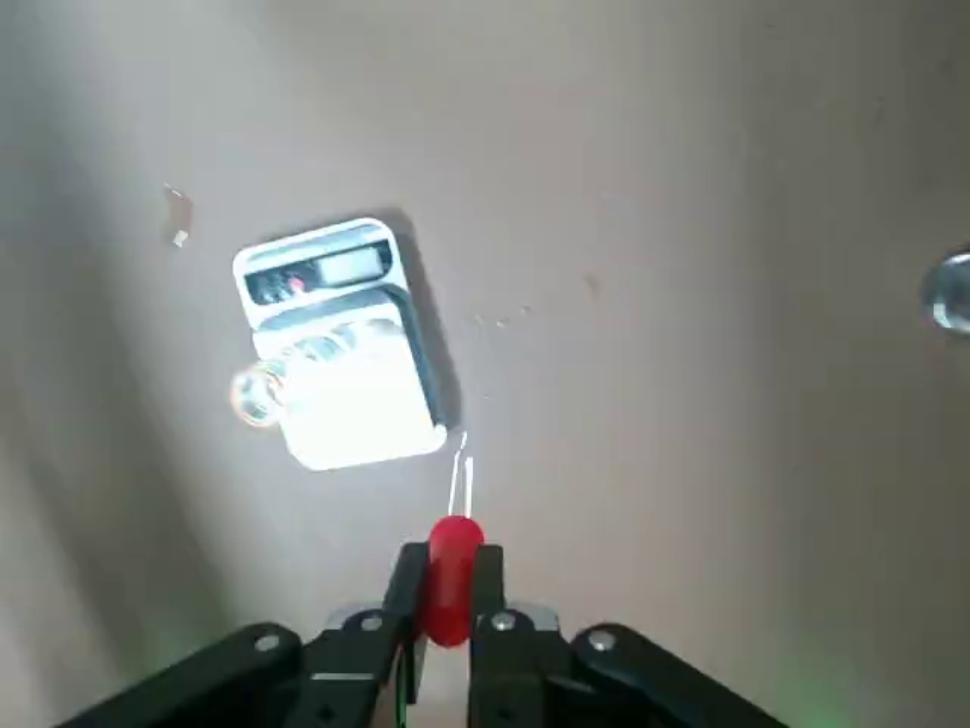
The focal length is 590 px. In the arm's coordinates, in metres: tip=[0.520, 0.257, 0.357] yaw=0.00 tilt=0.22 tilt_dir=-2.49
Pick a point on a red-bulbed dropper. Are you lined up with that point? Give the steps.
Red-bulbed dropper: at (453, 580)
Where the gripper would land: (454, 572)
Gap right in the picture ~ 0.003 m
Gap up in the picture ~ 0.007 m
Picture right, in the arm's axes = (cos(yaw), sin(yaw)) = (cos(0.00), sin(0.00)) = (1.000, 0.000)
Picture up, in the arm's axes = (-sin(yaw), cos(yaw)) = (0.000, 1.000)
Move = gap right * picture right + gap up * picture up = 0.003 * (1.000, 0.000) + 0.007 * (0.000, 1.000) = (0.003, 0.007) m
Goal = tip + move = (0.520, 0.257) + (0.003, 0.007) = (0.523, 0.264) m
Distance to move = sqrt(0.003**2 + 0.007**2) = 0.008 m
Lined up (within 0.02 m)? 0.008 < 0.02, so yes
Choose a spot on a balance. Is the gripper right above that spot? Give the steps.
Balance: at (355, 410)
Where the gripper would land: (454, 572)
Gap right in the picture ~ -0.166 m
Gap up in the picture ~ -0.070 m, ignoring height (the point only appears above the landing spot because of the viewpoint)
Picture right, in the arm's axes = (cos(yaw), sin(yaw)) = (cos(0.00), sin(0.00)) = (1.000, 0.000)
Picture up, in the arm's axes = (-sin(yaw), cos(yaw)) = (0.000, 1.000)
Move = gap right * picture right + gap up * picture up = -0.166 * (1.000, 0.000) + (-0.070) * (0.000, 1.000) = (-0.166, -0.070) m
Goal = tip + move = (0.520, 0.257) + (-0.166, -0.070) = (0.354, 0.187) m
Distance to move = sqrt((-0.166)**2 + (-0.070)**2) = 0.180 m
Lined up (within 0.02 m)? 0.180 >= 0.02, so no
